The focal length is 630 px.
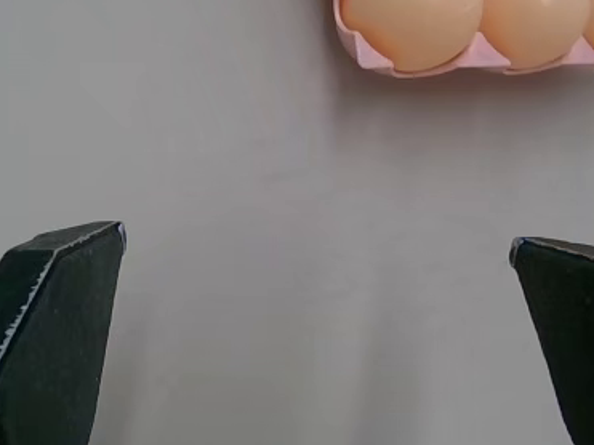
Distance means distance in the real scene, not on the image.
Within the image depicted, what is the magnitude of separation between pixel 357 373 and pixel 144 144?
0.303ft

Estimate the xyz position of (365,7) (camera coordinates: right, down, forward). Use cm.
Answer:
(2.2, -6.9, 20.2)

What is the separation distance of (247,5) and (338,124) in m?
0.053

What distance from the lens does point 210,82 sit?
0.202 metres

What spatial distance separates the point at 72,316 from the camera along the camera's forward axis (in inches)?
3.01

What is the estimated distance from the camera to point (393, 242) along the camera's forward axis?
20.6 centimetres

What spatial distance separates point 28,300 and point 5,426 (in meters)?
0.013

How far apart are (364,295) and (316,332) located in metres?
0.020

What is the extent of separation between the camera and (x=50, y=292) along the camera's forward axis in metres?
0.069

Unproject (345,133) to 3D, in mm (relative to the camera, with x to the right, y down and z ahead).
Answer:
(16, -30, 215)

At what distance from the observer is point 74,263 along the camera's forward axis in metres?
0.077

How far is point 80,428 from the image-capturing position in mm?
80

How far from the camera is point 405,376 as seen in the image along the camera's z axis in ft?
0.631

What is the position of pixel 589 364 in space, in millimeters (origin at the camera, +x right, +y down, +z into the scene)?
(38, 18, 83)

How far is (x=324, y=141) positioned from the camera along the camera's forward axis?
0.211 meters

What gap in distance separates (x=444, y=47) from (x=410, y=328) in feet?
0.292

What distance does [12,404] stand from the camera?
2.37 inches

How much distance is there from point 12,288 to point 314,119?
156mm
